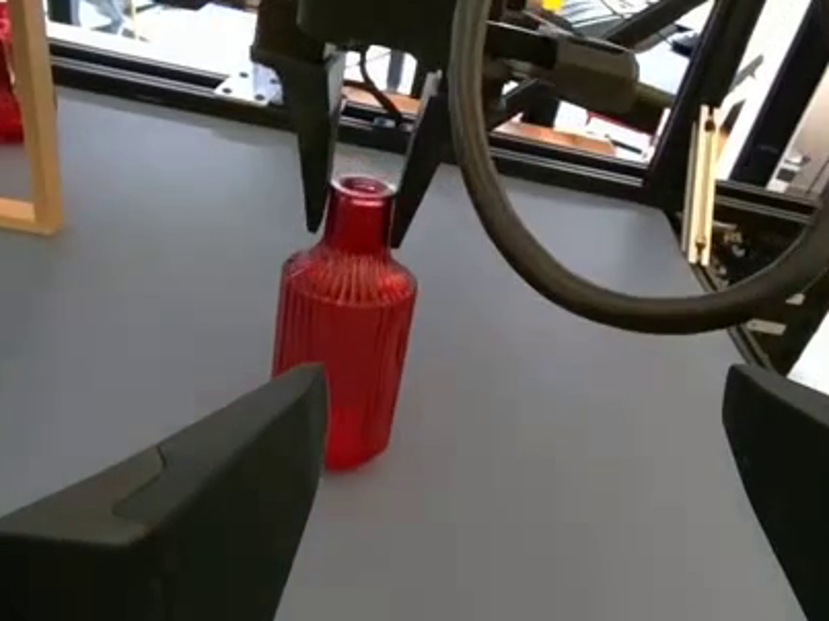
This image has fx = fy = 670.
**Question:** Does the ray from the fingers go within 4 cm of the red ribbed vase?
**Answer:** no

**Question:** Advance the TCP 34 cm along its approach direction: would it remain short of the red ribbed vase?
**Answer:** no

